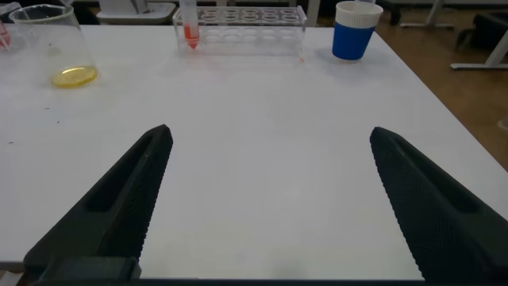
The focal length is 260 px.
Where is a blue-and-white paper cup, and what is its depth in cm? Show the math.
Pixel: (357, 14)
Edge pixels: (335, 29), (373, 32)
Size in the image = √((373 − 335)² + (32 − 29)²) = 38 px
Actual size ≈ 6.5 cm
Distance = focal length × actual size ÷ size in the image = 260 × 6.5 ÷ 38 = 44.5 cm
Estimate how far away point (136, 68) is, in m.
0.467
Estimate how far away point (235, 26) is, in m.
0.483
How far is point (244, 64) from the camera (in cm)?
48.2
